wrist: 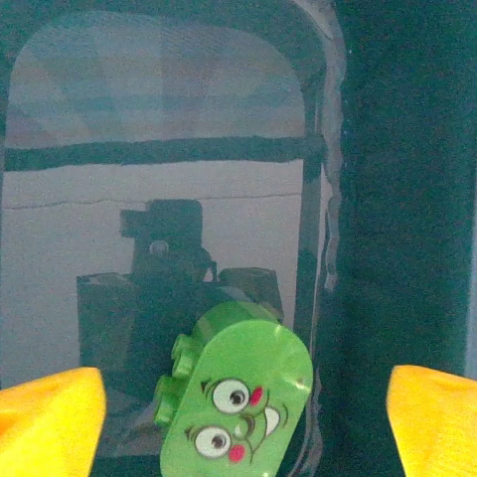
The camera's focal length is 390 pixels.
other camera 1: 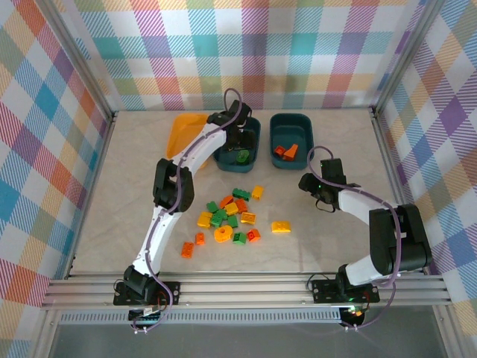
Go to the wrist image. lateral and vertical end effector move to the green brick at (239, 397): Left 0 cm; down 2 cm.
